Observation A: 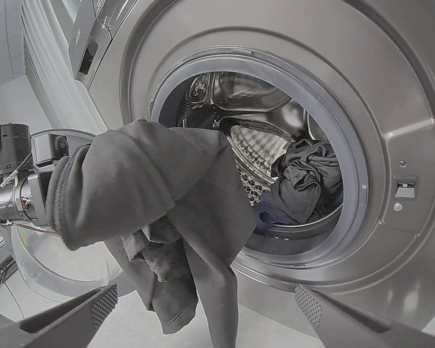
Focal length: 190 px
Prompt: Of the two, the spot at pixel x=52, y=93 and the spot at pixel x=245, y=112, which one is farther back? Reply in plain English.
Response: It's the spot at pixel x=52, y=93.

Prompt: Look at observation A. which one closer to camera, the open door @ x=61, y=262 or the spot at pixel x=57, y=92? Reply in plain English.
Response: The open door @ x=61, y=262 is nearer the lens.

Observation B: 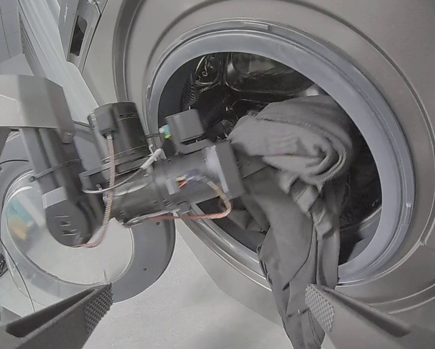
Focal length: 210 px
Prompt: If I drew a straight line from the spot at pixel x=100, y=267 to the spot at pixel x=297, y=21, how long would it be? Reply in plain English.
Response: About 52.0 cm.

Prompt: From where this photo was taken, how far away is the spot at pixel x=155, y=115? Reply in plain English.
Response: Depth: 25.9 cm.

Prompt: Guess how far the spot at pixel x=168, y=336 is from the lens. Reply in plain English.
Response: The spot at pixel x=168, y=336 sits about 54.5 cm away.

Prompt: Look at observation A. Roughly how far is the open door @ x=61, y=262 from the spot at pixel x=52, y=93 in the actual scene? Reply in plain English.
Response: My estimate is 227.3 cm.

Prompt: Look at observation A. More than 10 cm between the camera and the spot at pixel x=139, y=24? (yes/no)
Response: yes

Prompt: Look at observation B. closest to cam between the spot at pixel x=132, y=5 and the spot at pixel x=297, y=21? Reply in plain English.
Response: The spot at pixel x=297, y=21 is the nearer one.

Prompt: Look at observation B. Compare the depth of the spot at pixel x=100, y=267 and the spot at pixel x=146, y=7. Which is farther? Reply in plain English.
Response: The spot at pixel x=100, y=267 is farther.

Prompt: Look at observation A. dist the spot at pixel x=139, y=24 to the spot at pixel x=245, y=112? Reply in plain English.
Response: They're about 37.2 cm apart.

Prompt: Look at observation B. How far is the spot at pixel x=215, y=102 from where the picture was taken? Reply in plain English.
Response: It's 50.5 cm away.

